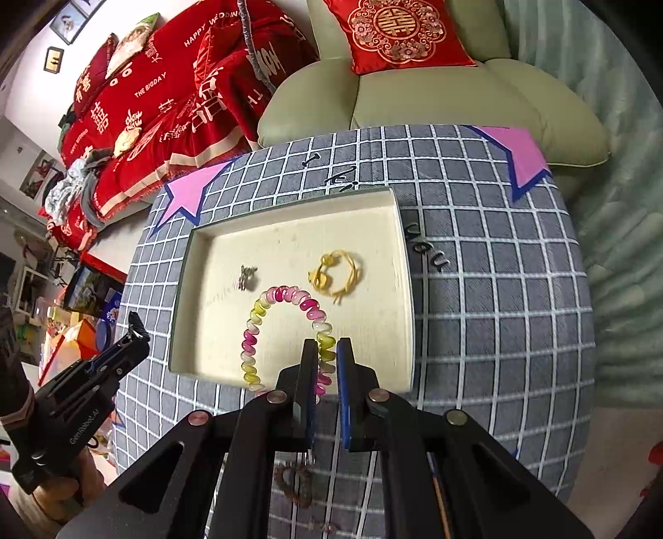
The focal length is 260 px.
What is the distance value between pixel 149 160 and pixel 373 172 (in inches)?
43.44

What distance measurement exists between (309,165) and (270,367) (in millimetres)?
285

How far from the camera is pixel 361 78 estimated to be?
1.953ft

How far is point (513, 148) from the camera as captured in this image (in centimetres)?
26.1

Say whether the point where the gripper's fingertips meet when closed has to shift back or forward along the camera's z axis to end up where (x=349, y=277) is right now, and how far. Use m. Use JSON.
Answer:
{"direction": "forward", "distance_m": 0.139}

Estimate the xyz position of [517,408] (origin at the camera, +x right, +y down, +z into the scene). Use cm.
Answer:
(19.3, 12.5, 17.8)

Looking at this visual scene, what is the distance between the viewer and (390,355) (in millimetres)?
236

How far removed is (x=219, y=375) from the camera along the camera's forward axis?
28.3 cm

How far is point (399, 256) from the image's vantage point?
0.264 metres

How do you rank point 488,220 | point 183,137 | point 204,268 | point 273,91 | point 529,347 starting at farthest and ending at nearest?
point 183,137, point 273,91, point 204,268, point 488,220, point 529,347

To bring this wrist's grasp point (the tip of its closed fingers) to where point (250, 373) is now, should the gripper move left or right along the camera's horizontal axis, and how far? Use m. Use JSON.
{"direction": "left", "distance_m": 0.047}

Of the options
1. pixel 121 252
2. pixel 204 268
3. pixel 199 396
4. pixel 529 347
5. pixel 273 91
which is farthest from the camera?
pixel 121 252

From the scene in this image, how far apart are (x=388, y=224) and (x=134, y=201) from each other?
1.586 m

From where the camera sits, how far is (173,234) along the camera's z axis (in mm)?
405

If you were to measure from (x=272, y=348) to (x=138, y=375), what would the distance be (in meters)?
0.283

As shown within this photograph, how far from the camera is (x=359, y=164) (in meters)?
0.324

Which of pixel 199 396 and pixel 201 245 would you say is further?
pixel 201 245

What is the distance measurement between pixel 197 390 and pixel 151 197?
1332 millimetres

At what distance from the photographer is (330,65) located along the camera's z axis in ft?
1.950

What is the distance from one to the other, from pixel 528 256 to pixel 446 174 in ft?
0.481

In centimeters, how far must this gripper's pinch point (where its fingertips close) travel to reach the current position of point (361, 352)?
12.5

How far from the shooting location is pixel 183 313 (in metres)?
0.311

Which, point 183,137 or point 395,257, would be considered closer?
point 395,257

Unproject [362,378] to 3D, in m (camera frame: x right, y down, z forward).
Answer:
(0.014, 0.034, 0.087)

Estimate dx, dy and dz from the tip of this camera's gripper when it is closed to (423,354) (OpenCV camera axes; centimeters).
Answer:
(9.5, 3.2, 9.9)

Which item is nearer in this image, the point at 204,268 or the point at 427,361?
the point at 427,361

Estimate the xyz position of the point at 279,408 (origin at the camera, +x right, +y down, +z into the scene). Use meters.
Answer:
(-0.014, 0.038, 0.070)
